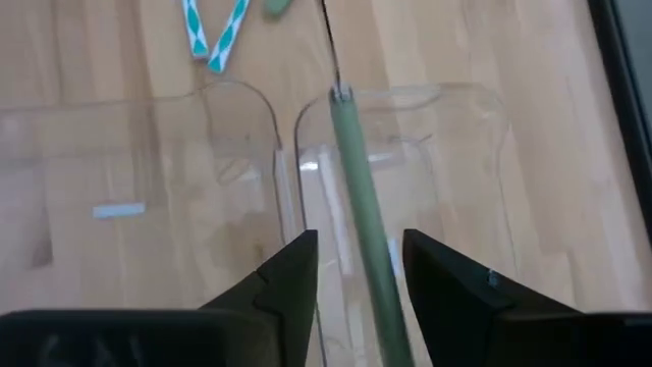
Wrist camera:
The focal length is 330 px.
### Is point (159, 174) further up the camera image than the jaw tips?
yes

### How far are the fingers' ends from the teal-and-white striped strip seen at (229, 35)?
28.2 centimetres

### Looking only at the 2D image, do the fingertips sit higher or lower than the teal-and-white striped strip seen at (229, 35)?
lower

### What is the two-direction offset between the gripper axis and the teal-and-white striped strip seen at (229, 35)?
left: 10.6 centimetres; up: 7.8 centimetres

